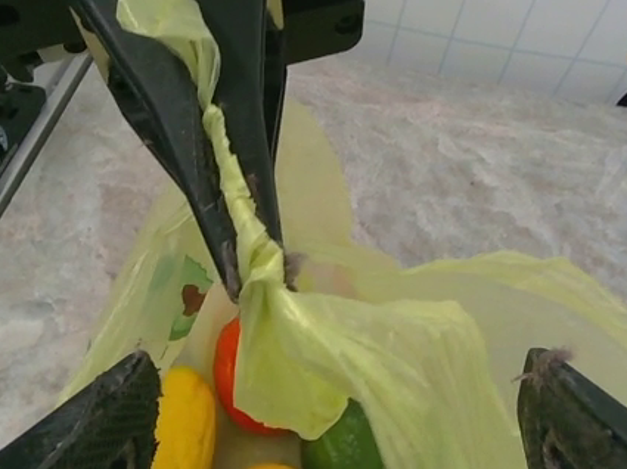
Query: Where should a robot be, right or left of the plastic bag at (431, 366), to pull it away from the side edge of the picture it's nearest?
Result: Left.
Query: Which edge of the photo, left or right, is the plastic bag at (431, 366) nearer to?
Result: Right.
